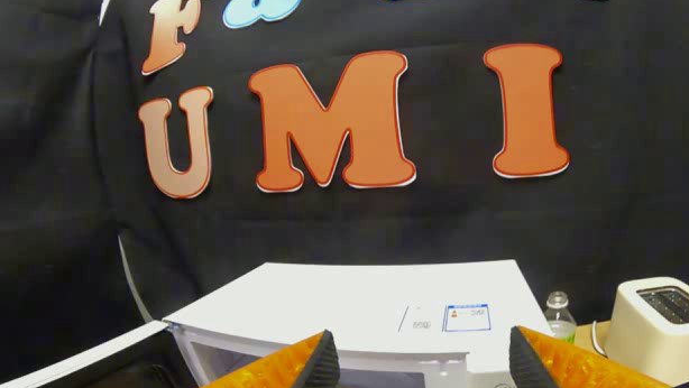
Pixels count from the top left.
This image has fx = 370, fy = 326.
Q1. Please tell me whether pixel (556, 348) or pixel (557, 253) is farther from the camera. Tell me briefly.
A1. It would be pixel (557, 253).

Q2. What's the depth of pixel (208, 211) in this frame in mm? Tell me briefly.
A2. Maybe 818 mm.

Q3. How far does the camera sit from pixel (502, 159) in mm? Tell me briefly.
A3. The camera is 618 mm from pixel (502, 159).

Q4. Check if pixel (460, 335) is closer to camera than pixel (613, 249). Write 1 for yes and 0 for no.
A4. 1

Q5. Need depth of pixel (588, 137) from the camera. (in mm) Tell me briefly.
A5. Looks like 563 mm.

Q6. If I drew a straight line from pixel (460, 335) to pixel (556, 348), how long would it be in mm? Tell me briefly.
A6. 172 mm or so.

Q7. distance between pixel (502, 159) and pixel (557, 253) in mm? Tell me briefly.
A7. Looks like 242 mm.

